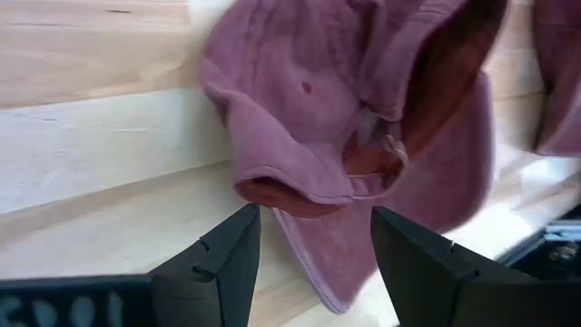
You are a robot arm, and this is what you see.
**Question:** What's the depth to point <425, 75>? Reply in plain English.
**Answer:** It's roughly 7.7 in from the lens.

**Question:** Quick one: depth of point <427, 100>? Reply in plain English.
**Answer:** It's roughly 7.8 in from the lens.

**Question:** Looking at this photo, what's the depth of point <339, 147>? Reply in plain English.
**Answer:** 8.2 in.

**Question:** Report the depth value at point <453, 94>. Reply in plain English.
**Answer:** Estimated at 7.4 in.

**Question:** what depth is point <229, 24> at
Reply in plain English.
**Answer:** 6.2 in or so.

**Question:** What depth would a depth sensor at the camera report for point <44, 155>? Reply in plain English.
**Answer:** Point <44, 155> sits about 5.3 in away.

**Question:** How far from the camera would you say point <264, 200> is? Reply in plain English.
**Answer:** 5.1 in.

